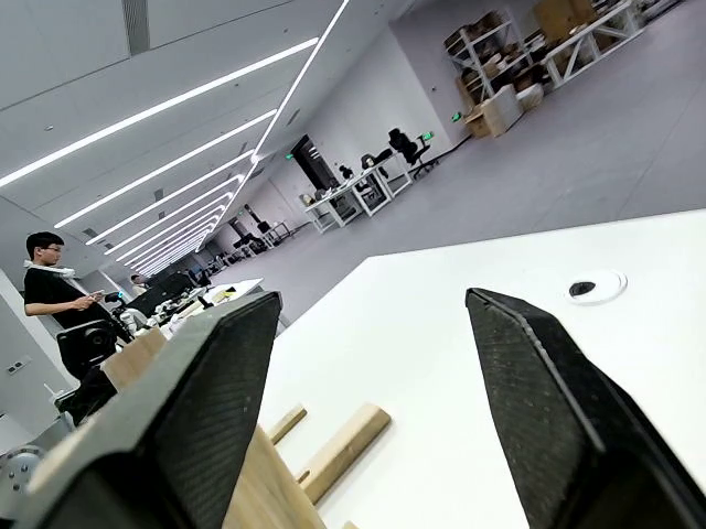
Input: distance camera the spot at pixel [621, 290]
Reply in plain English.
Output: It's roughly 33.5 cm from the lens.
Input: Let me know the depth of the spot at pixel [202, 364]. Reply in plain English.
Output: The depth is 6.1 cm.
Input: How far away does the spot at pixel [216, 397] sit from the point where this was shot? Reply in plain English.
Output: It's roughly 6.6 cm from the lens.
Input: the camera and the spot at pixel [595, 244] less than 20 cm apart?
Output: no
